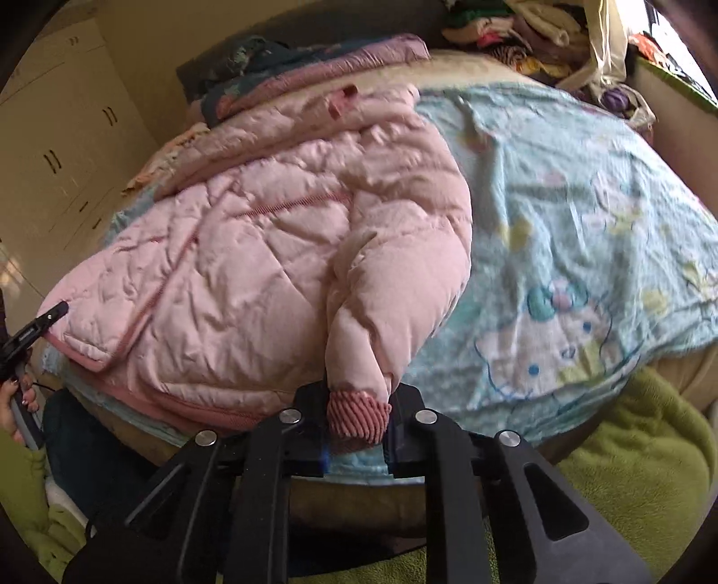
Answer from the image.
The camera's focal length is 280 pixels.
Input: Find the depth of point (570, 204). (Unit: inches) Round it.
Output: It's 7 inches away.
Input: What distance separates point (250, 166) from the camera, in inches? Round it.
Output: Looks like 13 inches.
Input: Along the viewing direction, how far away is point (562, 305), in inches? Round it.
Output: It's 5 inches away.
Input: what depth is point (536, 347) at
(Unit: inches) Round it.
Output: Roughly 5 inches.
